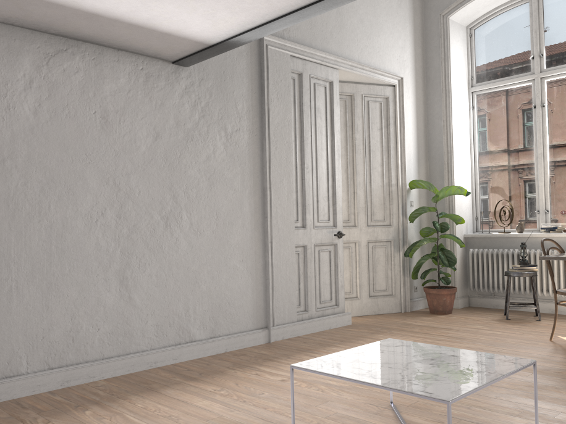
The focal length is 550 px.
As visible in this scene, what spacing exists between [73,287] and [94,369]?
2.02ft

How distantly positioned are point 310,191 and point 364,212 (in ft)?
3.88

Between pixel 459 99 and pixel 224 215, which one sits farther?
pixel 459 99

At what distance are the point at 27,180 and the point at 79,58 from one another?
0.98m

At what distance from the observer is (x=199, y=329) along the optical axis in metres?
4.61

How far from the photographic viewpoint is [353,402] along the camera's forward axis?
3.33 meters

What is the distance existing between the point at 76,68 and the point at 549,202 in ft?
18.2

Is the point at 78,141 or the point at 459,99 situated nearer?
the point at 78,141

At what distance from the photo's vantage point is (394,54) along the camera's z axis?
22.5ft

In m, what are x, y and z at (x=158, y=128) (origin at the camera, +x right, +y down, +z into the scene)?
(-1.00, -0.68, 4.40)

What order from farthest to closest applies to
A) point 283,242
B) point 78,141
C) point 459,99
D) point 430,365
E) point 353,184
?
point 459,99 > point 353,184 > point 283,242 > point 78,141 > point 430,365

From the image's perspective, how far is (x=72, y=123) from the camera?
3.90 meters

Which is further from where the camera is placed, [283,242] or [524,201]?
[524,201]

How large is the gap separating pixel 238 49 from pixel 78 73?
160cm

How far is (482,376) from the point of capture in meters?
2.40

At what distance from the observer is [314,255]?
5.69m

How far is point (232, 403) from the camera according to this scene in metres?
3.35

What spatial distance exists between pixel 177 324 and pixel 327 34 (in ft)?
11.4

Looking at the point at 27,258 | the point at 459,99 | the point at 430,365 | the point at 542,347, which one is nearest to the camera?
the point at 430,365

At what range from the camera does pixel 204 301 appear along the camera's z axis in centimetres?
466

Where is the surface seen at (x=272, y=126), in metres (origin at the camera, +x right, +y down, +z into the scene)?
(-0.10, -0.83, 5.31)

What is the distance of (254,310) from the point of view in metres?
5.05

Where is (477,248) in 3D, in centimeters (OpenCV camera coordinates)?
(251, 47, 711)
